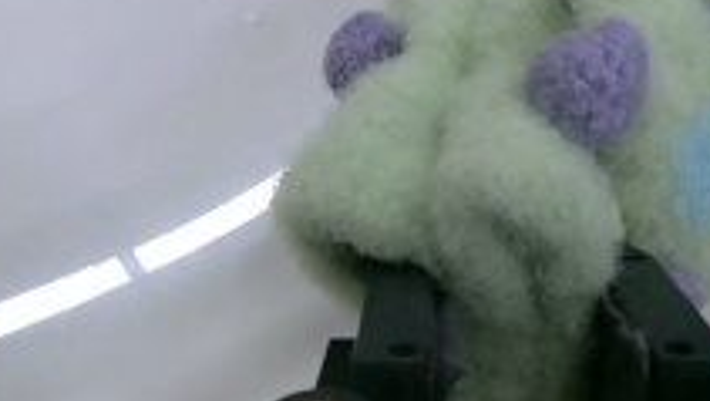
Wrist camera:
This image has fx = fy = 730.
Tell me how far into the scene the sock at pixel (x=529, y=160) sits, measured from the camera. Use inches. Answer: 3.2 inches
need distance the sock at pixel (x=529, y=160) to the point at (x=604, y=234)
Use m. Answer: 0.013 meters
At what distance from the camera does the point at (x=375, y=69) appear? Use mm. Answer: 99 millimeters
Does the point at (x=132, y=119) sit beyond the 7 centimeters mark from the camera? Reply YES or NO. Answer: YES
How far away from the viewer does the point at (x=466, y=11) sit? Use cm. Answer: 10.1 centimeters
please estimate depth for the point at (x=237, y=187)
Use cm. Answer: 18.1 centimeters
